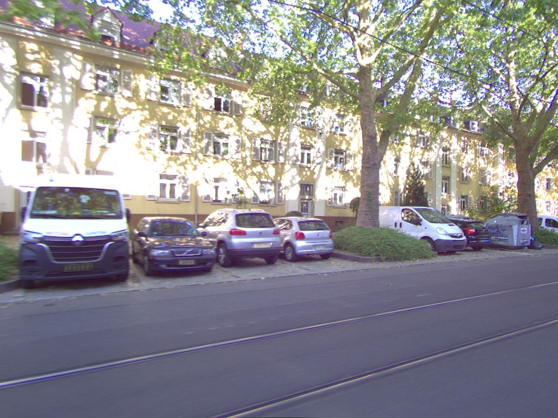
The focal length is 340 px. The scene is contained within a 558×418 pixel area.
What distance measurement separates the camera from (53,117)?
18.4 metres

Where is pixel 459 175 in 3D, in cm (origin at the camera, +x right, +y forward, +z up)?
(1923, 3647, 347)

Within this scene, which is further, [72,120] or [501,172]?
[501,172]

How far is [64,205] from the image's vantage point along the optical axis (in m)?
8.39

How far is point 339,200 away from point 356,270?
19.9m

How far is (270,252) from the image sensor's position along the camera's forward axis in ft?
33.4

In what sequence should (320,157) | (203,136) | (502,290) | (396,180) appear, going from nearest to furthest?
(502,290) < (203,136) < (320,157) < (396,180)

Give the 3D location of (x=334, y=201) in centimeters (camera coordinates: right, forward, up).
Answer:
(457, 2826, 57)

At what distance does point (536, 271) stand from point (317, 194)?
59.8 ft

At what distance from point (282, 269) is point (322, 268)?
1182 mm

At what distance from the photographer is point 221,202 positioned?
2313 centimetres

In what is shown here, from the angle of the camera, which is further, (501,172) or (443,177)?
(501,172)

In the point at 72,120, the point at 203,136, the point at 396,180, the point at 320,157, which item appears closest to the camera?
the point at 72,120

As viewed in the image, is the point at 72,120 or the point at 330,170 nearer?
the point at 72,120

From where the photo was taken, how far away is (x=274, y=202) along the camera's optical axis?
82.5 feet

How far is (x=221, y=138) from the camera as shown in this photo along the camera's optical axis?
921 inches

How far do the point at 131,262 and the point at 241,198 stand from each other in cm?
1397

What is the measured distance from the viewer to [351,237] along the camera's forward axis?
12667mm

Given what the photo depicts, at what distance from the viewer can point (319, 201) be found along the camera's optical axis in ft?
88.5

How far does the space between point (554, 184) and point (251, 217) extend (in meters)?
52.4

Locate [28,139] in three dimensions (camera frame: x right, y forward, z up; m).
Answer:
(-14.11, 19.46, 3.73)

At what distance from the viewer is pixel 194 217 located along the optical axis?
72.7ft

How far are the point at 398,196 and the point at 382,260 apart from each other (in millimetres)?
21829
